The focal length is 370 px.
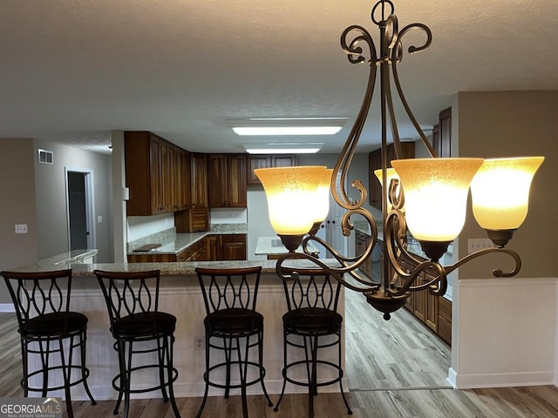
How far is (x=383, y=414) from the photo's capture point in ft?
8.71

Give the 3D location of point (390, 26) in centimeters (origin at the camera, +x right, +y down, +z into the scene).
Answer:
(34, -55, 112)

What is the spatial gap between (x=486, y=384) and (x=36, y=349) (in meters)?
3.64

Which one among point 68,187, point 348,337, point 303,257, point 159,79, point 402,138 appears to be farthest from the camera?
point 68,187

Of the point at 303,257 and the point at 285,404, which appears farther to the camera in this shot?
the point at 285,404

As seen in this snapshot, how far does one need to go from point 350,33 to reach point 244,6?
532 millimetres

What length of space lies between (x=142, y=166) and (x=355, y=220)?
451 centimetres

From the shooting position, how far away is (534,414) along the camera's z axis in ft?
8.69

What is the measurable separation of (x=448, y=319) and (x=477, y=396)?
2.87ft

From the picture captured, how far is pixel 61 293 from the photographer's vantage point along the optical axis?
2.76 metres

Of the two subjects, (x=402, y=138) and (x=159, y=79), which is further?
(x=402, y=138)

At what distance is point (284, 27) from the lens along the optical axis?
169 centimetres

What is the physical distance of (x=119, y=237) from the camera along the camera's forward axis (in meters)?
4.19

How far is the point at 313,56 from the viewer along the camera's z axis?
2.04m

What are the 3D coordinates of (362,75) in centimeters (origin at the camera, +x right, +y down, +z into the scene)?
(54, -86, 240)

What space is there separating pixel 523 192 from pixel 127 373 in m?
2.67

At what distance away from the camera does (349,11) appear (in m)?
1.56

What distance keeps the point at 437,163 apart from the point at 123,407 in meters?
2.97

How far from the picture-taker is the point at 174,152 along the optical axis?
17.9ft

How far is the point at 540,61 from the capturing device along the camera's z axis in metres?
2.22

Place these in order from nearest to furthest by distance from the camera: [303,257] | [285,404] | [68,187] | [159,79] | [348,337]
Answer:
[303,257] < [159,79] < [285,404] < [348,337] < [68,187]

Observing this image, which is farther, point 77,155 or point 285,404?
point 77,155

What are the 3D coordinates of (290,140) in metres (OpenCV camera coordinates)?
(0.16, -0.90, 4.90)
